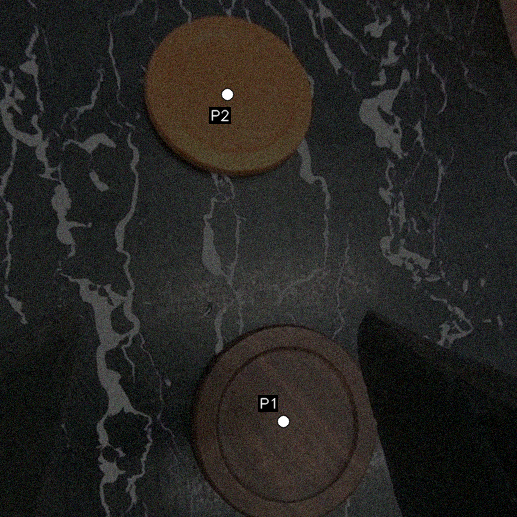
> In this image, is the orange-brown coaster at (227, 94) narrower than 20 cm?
yes
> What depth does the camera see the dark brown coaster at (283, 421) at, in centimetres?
21.5 cm.
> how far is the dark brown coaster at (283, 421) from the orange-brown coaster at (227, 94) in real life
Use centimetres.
Best guess: 16.6 cm.
